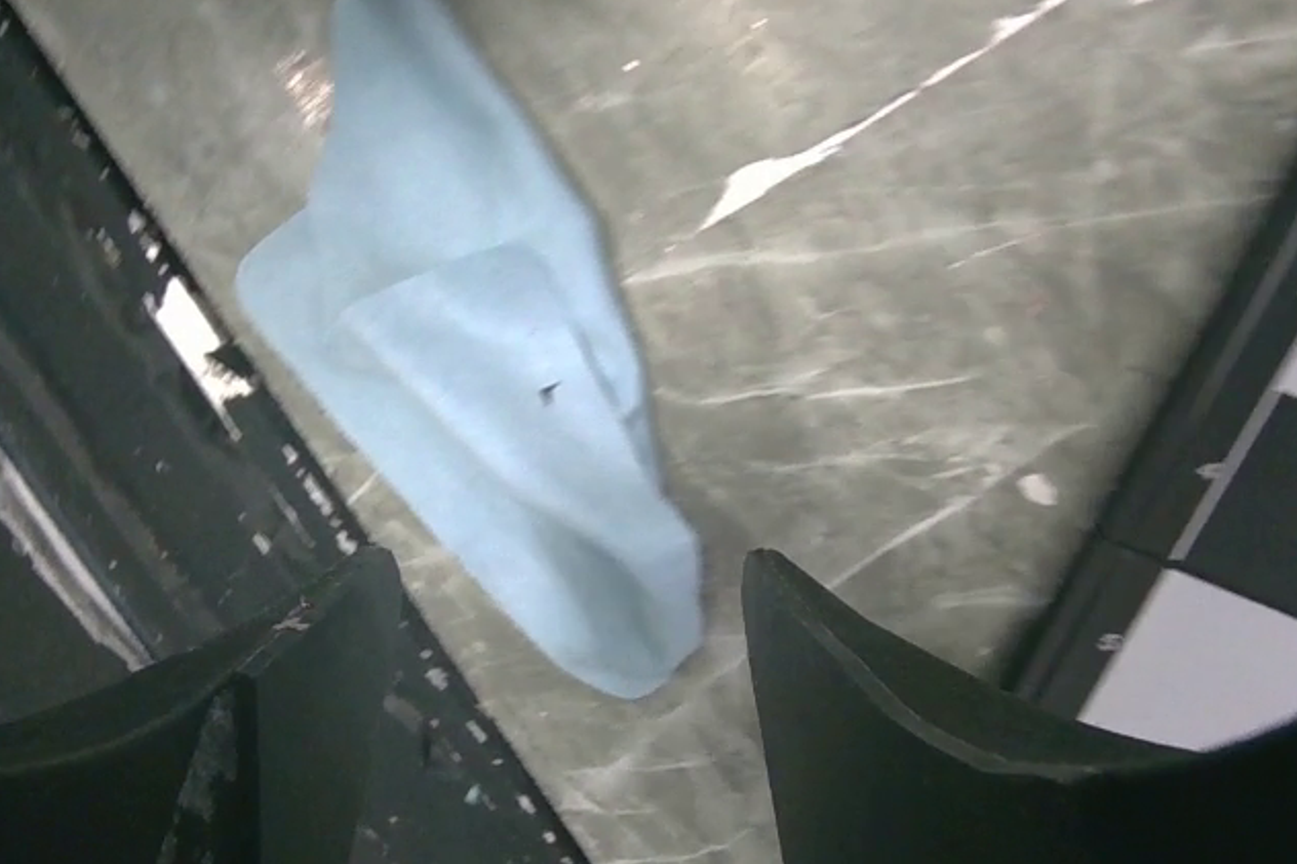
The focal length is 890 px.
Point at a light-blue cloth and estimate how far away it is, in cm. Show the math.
Pixel: (431, 304)
Opposite edges: (328, 136), (699, 641)
Apparent size = √((699 − 328)² + (641 − 136)²) = 627 px
Actual size ≈ 13.6 cm
Depth = focal length × actual size / apparent size = 890 × 13.6 / 627 = 19.3 cm
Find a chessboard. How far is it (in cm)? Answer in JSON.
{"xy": [1248, 612], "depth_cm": 16.8}
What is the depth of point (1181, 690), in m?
0.173
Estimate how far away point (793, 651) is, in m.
0.108
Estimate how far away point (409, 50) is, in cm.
18.4
